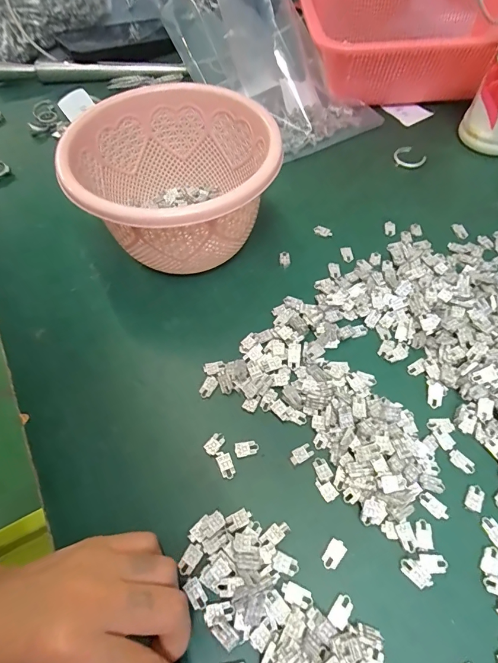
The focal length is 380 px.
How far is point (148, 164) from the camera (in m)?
0.245
